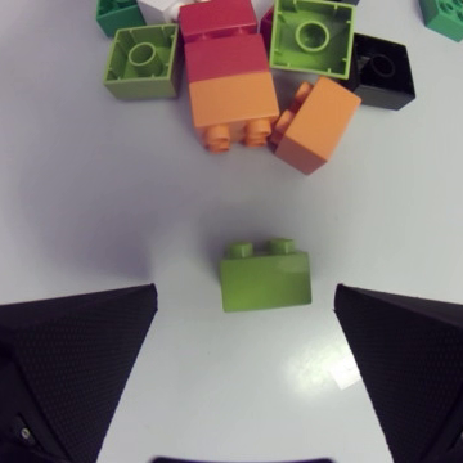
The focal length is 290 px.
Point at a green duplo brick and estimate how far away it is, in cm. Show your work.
Location: (265, 278)
Edges: (221, 278), (308, 270)
Size in pixels = sqrt((308 - 221)^2 + (278 - 270)^2) = 87 px
True size ≈ 3.0 cm
Distance from the camera = focal length * true size / size in pixels = 290 * 3.0 / 87 = 10.0 cm
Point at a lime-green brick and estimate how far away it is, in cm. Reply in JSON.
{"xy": [142, 76], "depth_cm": 11.8}
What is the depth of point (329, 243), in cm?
13.3
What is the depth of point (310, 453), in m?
0.128
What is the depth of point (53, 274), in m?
0.125
